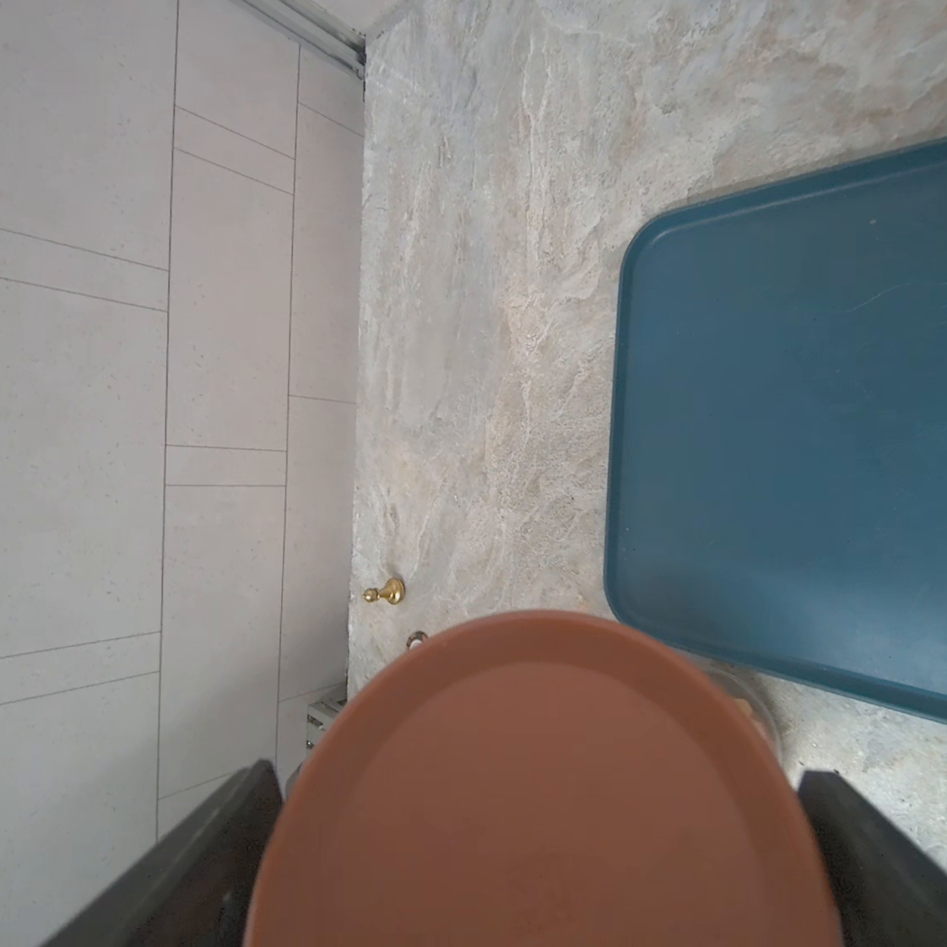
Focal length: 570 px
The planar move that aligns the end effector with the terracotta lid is 0 mm to the right and 15 mm up.
